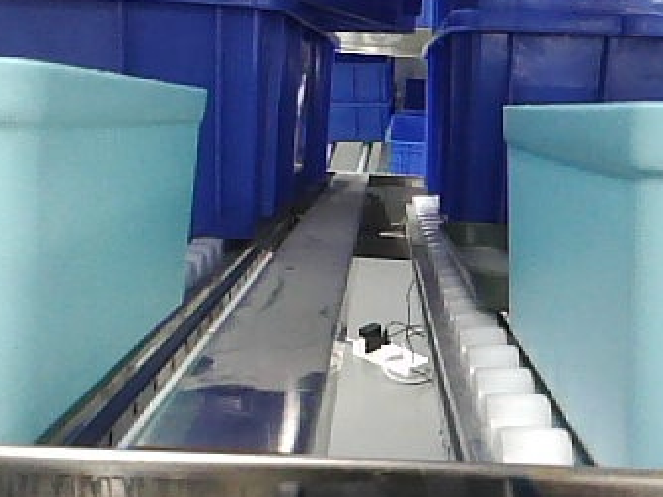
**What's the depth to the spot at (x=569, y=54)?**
The spot at (x=569, y=54) lies at roughly 66.0cm from the camera.

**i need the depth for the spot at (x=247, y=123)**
The distance from the camera to the spot at (x=247, y=123) is 63.6cm.

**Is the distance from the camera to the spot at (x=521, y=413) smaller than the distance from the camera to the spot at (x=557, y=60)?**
yep

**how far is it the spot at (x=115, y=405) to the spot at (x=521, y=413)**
Between the spot at (x=115, y=405) and the spot at (x=521, y=413), the distance is 14.1cm.

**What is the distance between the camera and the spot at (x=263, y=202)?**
As far as I can tell, the spot at (x=263, y=202) is 67.3cm from the camera.

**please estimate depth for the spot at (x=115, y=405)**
The camera is separated from the spot at (x=115, y=405) by 33.1cm.

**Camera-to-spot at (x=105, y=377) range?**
The spot at (x=105, y=377) has a depth from the camera of 34.1cm.

